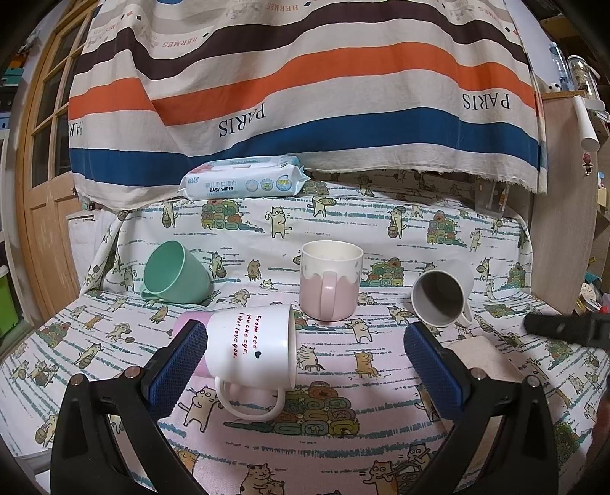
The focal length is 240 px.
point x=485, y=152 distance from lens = 33.2 centimetres
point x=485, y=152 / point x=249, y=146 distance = 48.4 centimetres
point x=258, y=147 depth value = 42.4 centimetres
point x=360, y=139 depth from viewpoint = 37.9 centimetres
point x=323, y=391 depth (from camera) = 19.3 centimetres
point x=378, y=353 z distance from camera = 24.4 centimetres
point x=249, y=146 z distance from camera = 42.5 centimetres
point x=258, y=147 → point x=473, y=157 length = 44.5 centimetres
